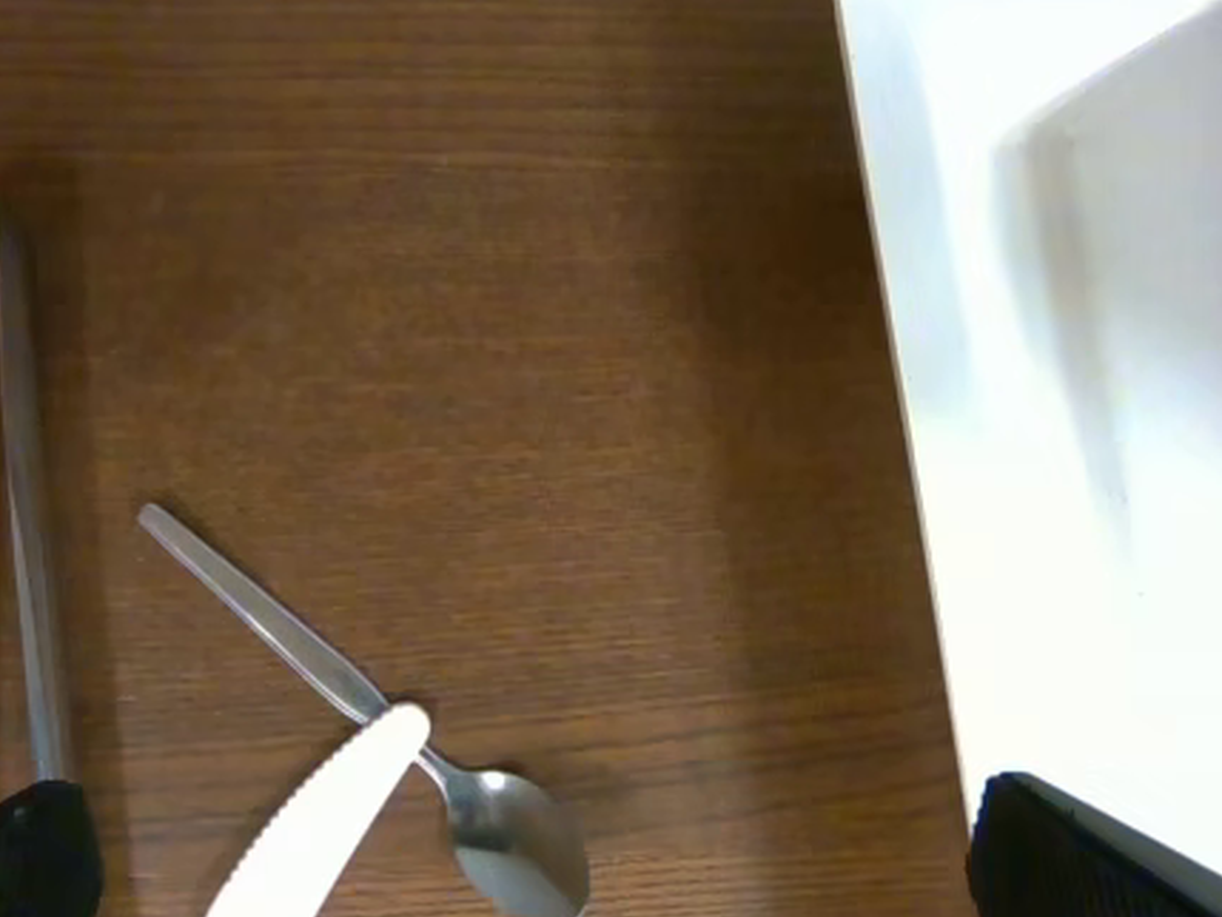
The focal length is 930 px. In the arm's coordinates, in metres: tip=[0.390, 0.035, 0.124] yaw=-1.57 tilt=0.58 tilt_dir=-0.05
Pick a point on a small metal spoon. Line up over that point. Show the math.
Small metal spoon: at (479, 824)
Spot straight below the gripper: (517, 702)
Offset right in the picture: about -0.009 m
Offset up in the picture: about -0.028 m
Picture right, in the arm's axes = (cos(yaw), sin(yaw)) = (cos(-1.57), sin(-1.57)) = (0.001, -1.000)
Picture up, in the arm's axes = (-sin(yaw), cos(yaw)) = (1.000, 0.001)
Move = offset right * picture right + offset up * picture up = -0.009 * (0.001, -1.000) + (-0.028) * (1.000, 0.001) = (-0.028, 0.009) m
New position = tip + move = (0.390, 0.035) + (-0.028, 0.009) = (0.362, 0.044) m
Length of the move = sqrt((-0.028)^2 + 0.009^2) = 0.029 m
Lined up already (within 0.02 m)? 0.029 >= 0.02, so no
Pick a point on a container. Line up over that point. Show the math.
Container: at (1135, 414)
Spot straight below the gripper: (517, 702)
Offset right in the picture: about 0.155 m
Offset up in the picture: about 0.074 m
Picture right, in the arm's axes = (cos(yaw), sin(yaw)) = (cos(-1.57), sin(-1.57)) = (0.001, -1.000)
Picture up, in the arm's axes = (-sin(yaw), cos(yaw)) = (1.000, 0.001)
Move = offset right * picture right + offset up * picture up = 0.155 * (0.001, -1.000) + 0.074 * (1.000, 0.001) = (0.074, -0.155) m
New position = tip + move = (0.390, 0.035) + (0.074, -0.155) = (0.464, -0.120) m
Length of the move = sqrt(0.074^2 + (-0.155)^2) = 0.172 m
Lined up already (within 0.02 m)? 0.172 >= 0.02, so no
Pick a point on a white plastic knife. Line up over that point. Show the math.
White plastic knife: at (297, 884)
Spot straight below the gripper: (517, 702)
Offset right in the picture: about -0.051 m
Offset up in the picture: about -0.043 m
Picture right, in the arm's axes = (cos(yaw), sin(yaw)) = (cos(-1.57), sin(-1.57)) = (0.001, -1.000)
Picture up, in the arm's axes = (-sin(yaw), cos(yaw)) = (1.000, 0.001)
Move = offset right * picture right + offset up * picture up = -0.051 * (0.001, -1.000) + (-0.043) * (1.000, 0.001) = (-0.043, 0.051) m
New position = tip + move = (0.390, 0.035) + (-0.043, 0.051) = (0.347, 0.086) m
Length of the move = sqrt((-0.043)^2 + 0.051^2) = 0.067 m
Lined up already (within 0.02 m)? 0.067 >= 0.02, so no
